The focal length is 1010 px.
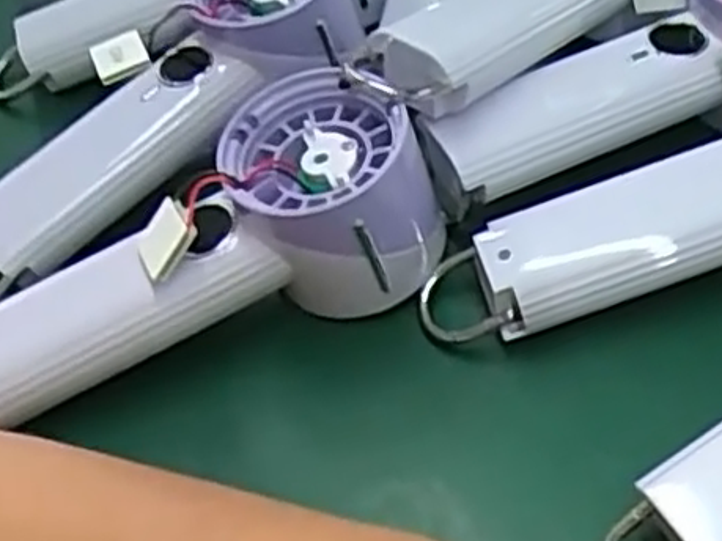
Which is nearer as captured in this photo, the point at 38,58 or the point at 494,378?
the point at 494,378

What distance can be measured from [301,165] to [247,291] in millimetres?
45

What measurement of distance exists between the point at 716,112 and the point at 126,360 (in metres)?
0.225

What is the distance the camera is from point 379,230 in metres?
0.325

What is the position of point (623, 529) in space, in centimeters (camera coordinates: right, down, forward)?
(7.3, 7.2, 28.2)

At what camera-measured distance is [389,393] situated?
33.7 centimetres

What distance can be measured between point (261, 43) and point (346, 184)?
0.095m

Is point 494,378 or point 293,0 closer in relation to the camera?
point 494,378

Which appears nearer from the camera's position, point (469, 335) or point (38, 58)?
point (469, 335)

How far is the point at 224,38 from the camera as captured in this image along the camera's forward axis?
1.268 ft

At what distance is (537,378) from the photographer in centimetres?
33.3

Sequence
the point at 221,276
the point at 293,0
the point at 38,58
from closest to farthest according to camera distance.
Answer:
the point at 221,276 < the point at 293,0 < the point at 38,58

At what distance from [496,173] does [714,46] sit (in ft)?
0.306

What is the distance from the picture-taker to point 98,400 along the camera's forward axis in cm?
34.2

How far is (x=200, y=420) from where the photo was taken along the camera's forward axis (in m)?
0.340

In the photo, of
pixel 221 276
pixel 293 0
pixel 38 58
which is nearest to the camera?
pixel 221 276

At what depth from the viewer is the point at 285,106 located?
0.343 metres

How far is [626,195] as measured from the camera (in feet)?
1.124

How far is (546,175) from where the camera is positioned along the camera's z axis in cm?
35.4

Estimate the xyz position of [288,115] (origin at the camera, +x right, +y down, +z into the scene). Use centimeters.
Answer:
(-2.4, -5.3, 34.3)

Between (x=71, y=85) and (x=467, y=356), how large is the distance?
0.737 ft

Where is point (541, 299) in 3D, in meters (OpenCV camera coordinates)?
(0.058, 0.009, 0.324)
